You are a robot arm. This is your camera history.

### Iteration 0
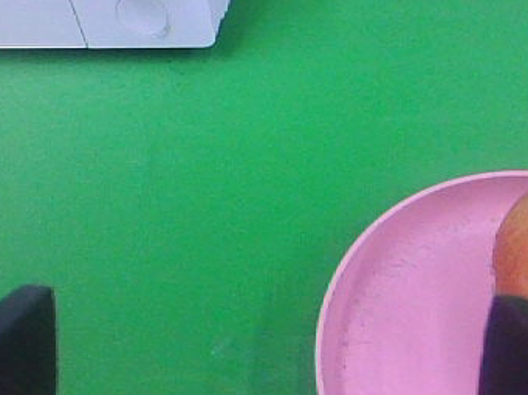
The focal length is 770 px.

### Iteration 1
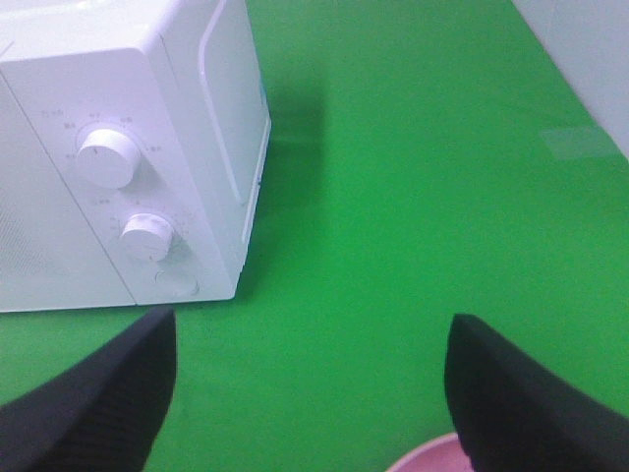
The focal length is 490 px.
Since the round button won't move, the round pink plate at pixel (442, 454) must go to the left in the image to meet it.
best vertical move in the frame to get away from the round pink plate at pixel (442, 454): up
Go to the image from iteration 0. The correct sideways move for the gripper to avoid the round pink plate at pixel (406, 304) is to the left.
